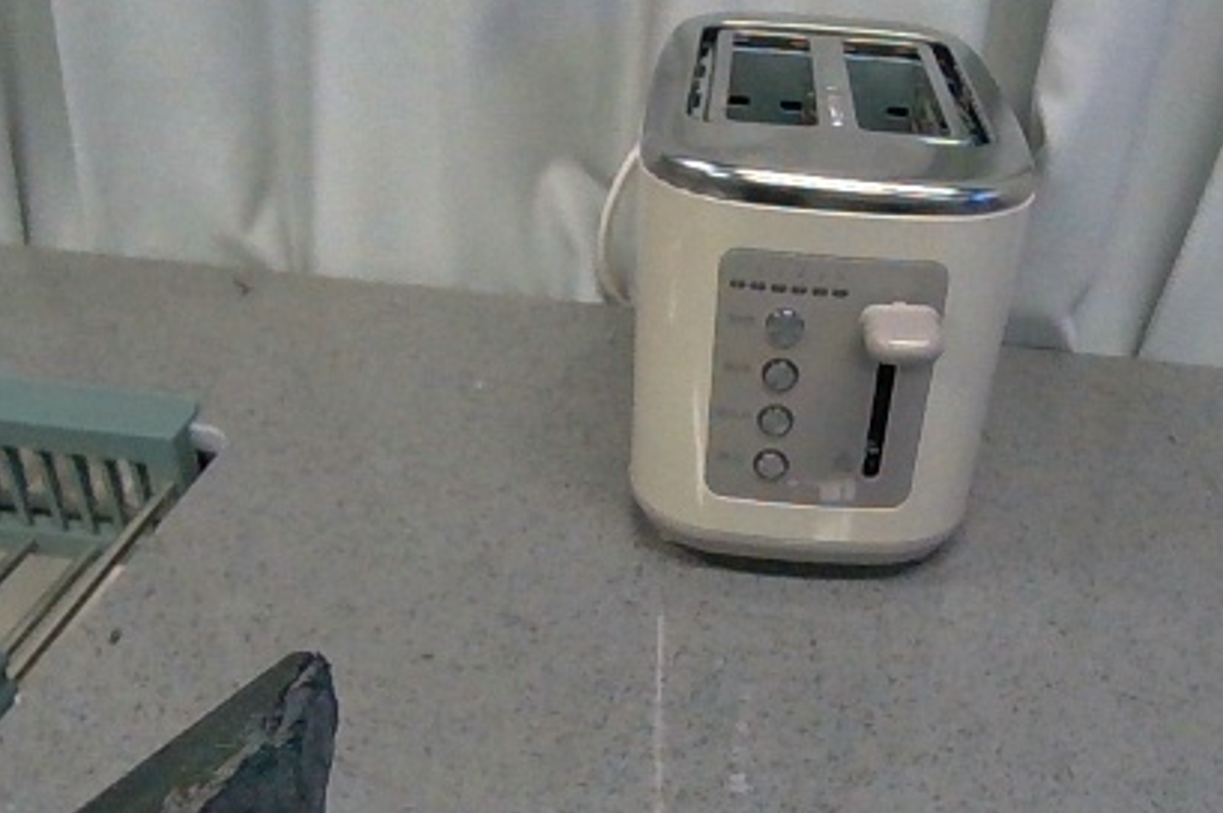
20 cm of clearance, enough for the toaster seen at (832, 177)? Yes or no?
yes
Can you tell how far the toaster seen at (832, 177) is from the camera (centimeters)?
That's 41.9 cm.
